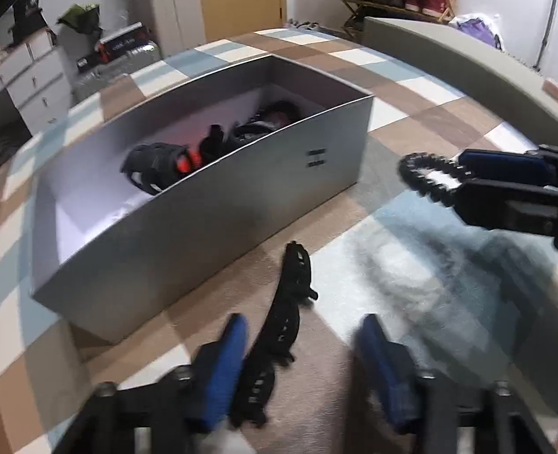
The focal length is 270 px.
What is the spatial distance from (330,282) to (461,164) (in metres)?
0.094

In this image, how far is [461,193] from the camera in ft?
0.271

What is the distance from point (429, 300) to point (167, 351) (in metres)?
0.135

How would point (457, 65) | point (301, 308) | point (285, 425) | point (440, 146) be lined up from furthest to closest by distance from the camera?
point (457, 65) > point (440, 146) > point (301, 308) > point (285, 425)

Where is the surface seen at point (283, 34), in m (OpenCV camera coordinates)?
(-0.001, -0.372, 0.429)

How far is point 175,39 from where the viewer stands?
1174mm

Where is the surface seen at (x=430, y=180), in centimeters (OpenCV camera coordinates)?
(6.1, -2.0, 9.7)

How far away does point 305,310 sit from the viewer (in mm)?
124

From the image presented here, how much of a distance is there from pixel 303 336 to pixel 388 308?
44mm

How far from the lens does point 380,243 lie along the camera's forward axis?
5.63 inches

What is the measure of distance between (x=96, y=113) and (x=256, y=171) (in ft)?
1.140

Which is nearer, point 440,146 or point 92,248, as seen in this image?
point 92,248

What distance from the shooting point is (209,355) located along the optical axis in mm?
84

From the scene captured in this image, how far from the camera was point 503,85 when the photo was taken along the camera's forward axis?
0.775 ft

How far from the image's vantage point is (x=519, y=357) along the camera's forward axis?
92 mm

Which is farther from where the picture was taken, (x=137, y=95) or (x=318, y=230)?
(x=137, y=95)

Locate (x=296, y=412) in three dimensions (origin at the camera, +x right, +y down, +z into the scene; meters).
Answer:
(0.006, 0.078, 0.096)

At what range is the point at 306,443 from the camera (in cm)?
8.7

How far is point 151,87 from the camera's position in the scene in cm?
31.5

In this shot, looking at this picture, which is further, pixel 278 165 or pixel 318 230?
pixel 318 230

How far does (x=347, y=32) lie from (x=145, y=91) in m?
1.603

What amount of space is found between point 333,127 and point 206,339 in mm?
116

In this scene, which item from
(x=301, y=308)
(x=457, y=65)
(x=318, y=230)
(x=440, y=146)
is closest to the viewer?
(x=301, y=308)
